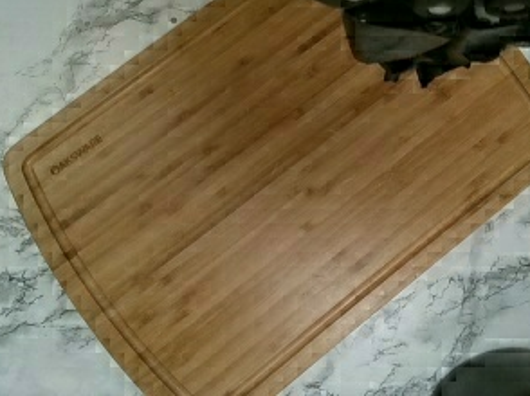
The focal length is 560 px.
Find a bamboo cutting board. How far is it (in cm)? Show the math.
Pixel: (283, 188)
Edge pixels: (180, 23), (388, 299)
Apparent size = sqrt((388 - 180)^2 + (299 - 23)^2) = 346 px
Real size: about 29.7 cm
Depth = focal length * real size / apparent size = 560 * 29.7 / 346 = 48.1 cm
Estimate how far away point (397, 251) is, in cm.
45.7
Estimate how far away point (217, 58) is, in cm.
48.3
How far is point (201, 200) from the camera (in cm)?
46.2
